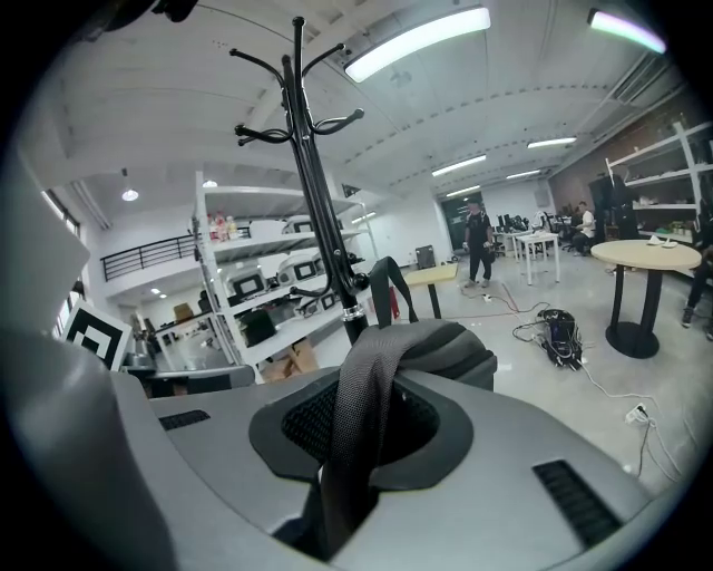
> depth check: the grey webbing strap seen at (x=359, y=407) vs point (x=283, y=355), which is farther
Point (x=283, y=355).
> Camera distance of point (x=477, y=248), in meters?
2.589 meters.
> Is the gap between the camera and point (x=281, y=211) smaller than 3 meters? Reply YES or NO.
YES.
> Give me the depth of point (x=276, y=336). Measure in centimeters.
132.9 centimeters.
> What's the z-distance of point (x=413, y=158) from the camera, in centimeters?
297.8 centimeters.
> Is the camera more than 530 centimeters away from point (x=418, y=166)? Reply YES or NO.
NO.
